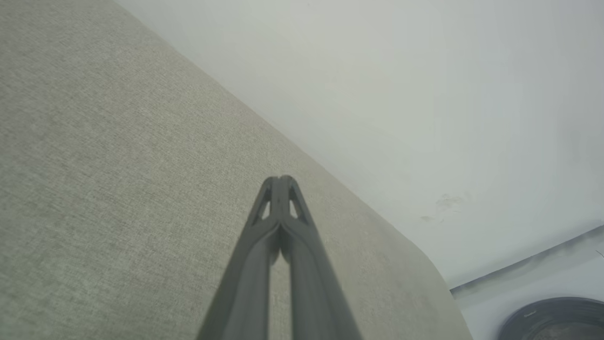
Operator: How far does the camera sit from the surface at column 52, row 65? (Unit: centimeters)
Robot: about 19.7 centimeters
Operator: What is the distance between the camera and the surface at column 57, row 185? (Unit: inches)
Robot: about 6.0 inches
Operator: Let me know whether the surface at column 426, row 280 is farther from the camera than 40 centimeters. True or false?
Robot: true
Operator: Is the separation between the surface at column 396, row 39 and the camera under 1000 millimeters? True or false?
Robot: true
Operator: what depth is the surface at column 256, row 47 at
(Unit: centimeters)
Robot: about 55.9 centimeters
